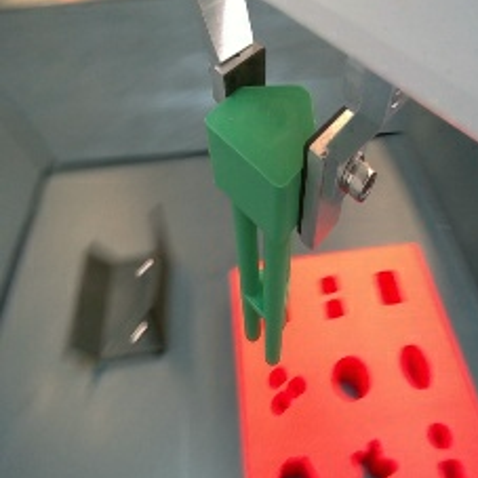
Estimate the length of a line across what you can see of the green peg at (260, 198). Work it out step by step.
True span ≈ 14.2 cm
Edges: (260, 87), (260, 333)
Span in pixels = 333 - 87 = 246 px
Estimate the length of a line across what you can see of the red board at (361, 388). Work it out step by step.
True span ≈ 23.2 cm
Edges: (241, 397), (470, 380)
Span in pixels = √((470 - 241)² + (397 - 380)²) = 230 px
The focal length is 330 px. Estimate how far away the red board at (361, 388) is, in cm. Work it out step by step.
Depth = focal length · true span / span in pixels = 330 · 23.2 / 230 = 33.3 cm
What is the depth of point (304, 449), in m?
0.302
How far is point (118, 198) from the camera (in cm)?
53.7
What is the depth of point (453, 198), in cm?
48.4
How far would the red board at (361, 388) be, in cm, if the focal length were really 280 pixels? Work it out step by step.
Depth = focal length · true span / span in pixels = 280 · 23.2 / 230 = 28.2 cm
